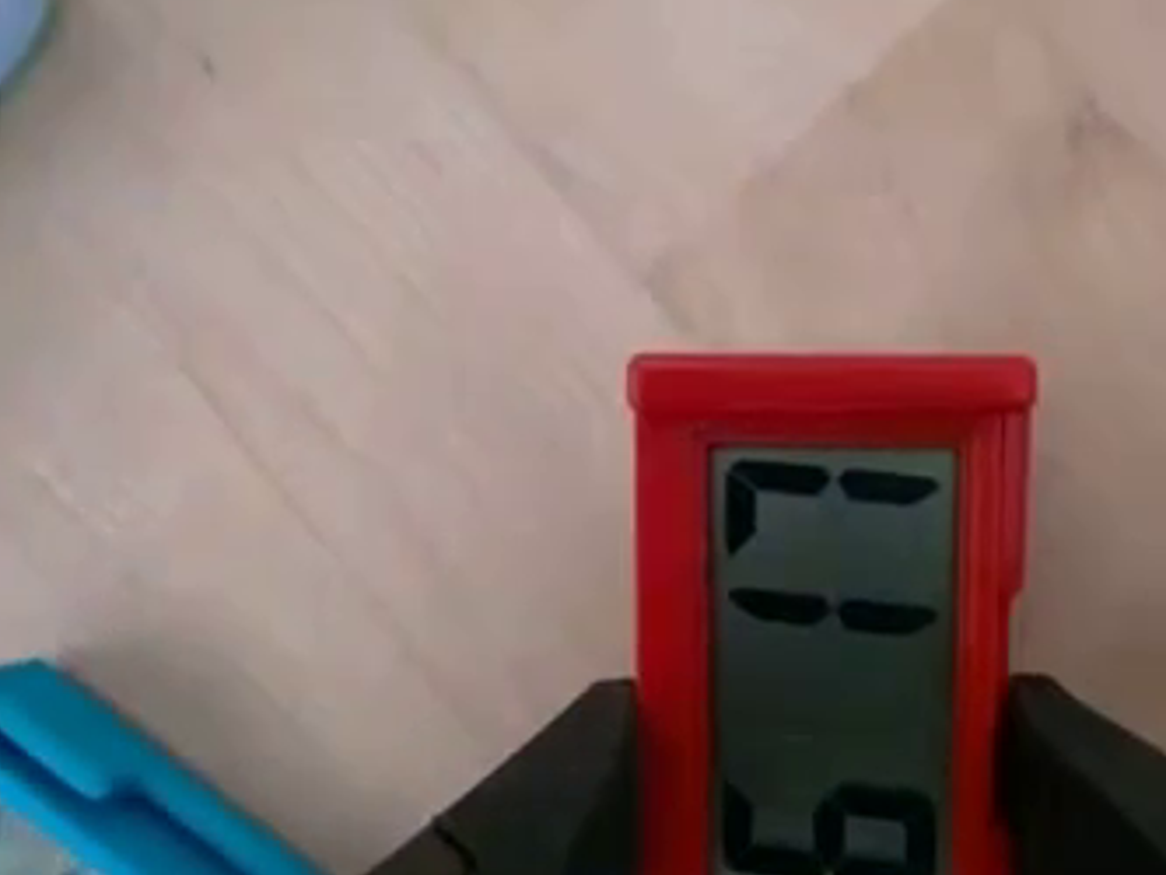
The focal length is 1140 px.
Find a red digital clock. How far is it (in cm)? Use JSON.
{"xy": [824, 463], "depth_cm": 9.7}
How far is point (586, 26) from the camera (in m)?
0.122
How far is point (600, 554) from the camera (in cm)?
12.4
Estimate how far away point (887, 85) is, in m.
0.118
